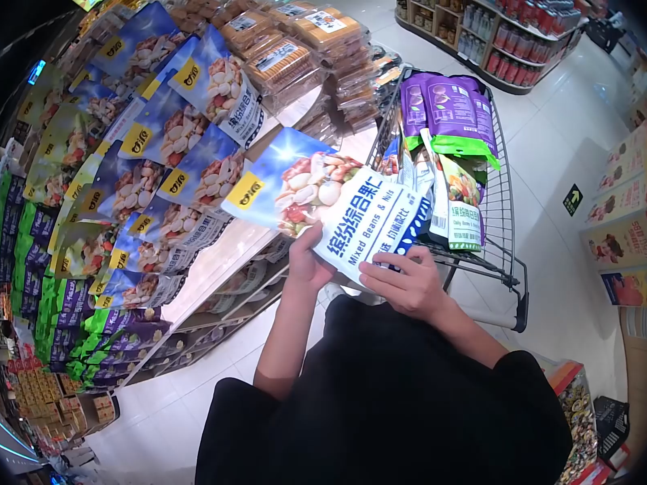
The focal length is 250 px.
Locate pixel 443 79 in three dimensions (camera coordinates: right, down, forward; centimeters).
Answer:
(39.5, -53.5, 61.6)

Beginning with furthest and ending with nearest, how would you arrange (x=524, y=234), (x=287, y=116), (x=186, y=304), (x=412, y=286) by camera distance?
(x=524, y=234), (x=186, y=304), (x=287, y=116), (x=412, y=286)

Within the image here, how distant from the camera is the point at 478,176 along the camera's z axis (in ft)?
2.390

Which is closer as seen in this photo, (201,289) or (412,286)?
(412,286)

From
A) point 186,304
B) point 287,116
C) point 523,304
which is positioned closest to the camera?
point 523,304

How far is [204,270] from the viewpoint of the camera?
0.771 metres

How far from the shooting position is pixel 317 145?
0.456 metres

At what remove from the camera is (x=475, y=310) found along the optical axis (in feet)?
4.195

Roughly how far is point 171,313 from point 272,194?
681 mm

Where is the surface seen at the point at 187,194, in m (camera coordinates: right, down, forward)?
(-0.333, -0.120, 0.540)

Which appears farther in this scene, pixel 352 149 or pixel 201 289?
pixel 352 149

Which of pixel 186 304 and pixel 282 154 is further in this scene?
pixel 186 304

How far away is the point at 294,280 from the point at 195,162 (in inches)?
14.56

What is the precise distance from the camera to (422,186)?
60.5cm

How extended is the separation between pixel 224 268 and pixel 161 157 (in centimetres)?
43.4

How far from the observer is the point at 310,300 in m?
0.391

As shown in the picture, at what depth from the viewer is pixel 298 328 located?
38.7cm

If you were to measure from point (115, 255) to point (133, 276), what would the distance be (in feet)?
0.277

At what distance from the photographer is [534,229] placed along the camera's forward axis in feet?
3.768

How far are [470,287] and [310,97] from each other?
4.107 ft

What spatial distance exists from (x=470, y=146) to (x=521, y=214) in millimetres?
952

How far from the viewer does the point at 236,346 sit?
1.518 metres

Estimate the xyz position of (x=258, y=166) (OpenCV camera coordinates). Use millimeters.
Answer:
(-121, -142, 438)
